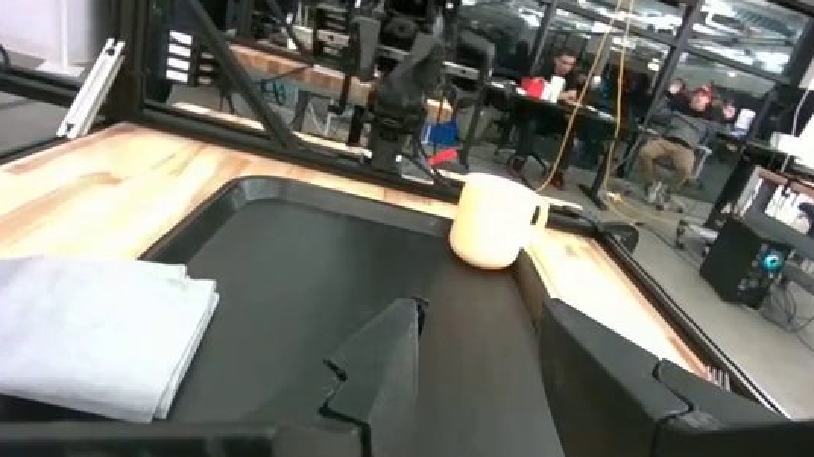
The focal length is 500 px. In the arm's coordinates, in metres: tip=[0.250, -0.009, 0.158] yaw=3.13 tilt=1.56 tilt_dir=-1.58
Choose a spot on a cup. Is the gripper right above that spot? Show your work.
Cup: pixel (492, 222)
Spot straight below the gripper: below the picture
Gap right in the picture ≈ 0.072 m
Gap up in the picture ≈ 0.429 m
Picture right, in the arm's axes = (cos(yaw), sin(yaw)) = (cos(3.13), sin(3.13)) = (-1.000, 0.012)
Picture up, in the arm's axes = (-sin(yaw), cos(yaw)) = (-0.012, -1.000)
Move = gap right * picture right + gap up * picture up = 0.072 * (-1.000, 0.012) + 0.429 * (-0.012, -1.000) = (-0.077, -0.428) m
Goal = tip + move = (0.250, -0.009) + (-0.077, -0.428) = (0.173, -0.437) m
Length of the move = sqrt((-0.077)^2 + (-0.428)^2) = 0.435 m
Lined up (within 0.02 m)? 0.435 >= 0.02, so no
